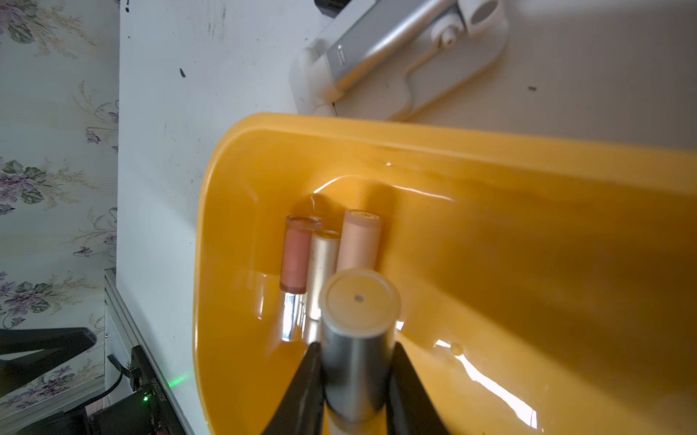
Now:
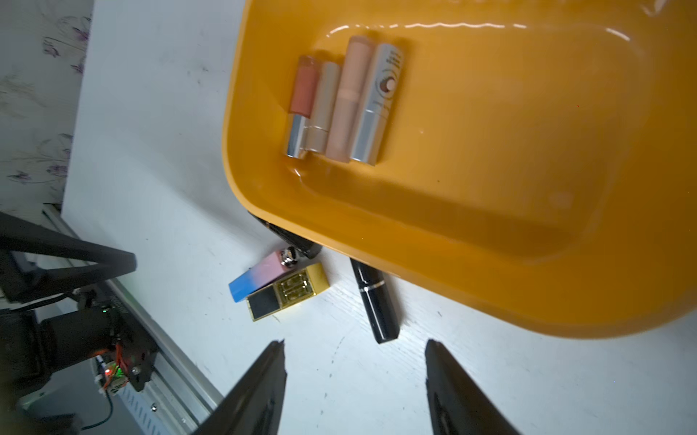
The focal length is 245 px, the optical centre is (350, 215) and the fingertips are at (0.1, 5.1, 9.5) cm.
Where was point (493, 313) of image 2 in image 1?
out of view
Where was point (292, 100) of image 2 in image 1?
[282, 270]
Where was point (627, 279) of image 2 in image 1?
out of view
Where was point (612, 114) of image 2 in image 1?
out of view
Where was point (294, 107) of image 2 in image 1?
[285, 279]
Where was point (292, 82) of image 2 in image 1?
[281, 248]
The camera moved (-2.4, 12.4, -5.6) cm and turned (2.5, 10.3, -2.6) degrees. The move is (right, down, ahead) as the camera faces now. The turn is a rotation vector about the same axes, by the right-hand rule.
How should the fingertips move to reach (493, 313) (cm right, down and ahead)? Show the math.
Same point in image 1: out of view, so can't triangulate
Depth by eye ≈ 10.5 cm
Right of the camera ≈ 6.1 cm
Down from the camera ≈ 3.9 cm
From the fingertips = (right, down, depth) − fingertips = (6.1, 3.9, 10.5) − (0.1, 5.1, 9.5) = (6.0, -1.2, 1.0) cm
Between the fingers? no
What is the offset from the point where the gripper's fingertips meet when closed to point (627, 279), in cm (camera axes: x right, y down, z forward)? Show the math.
Same point in image 1: out of view, so can't triangulate
Depth by eye ≈ 10.4 cm
Right of the camera ≈ 11.8 cm
Down from the camera ≈ 2.5 cm
From the fingertips = (right, down, depth) − fingertips = (11.8, 2.5, 10.4) − (0.1, 5.1, 9.5) = (11.7, -2.6, 0.9) cm
Between the fingers? no
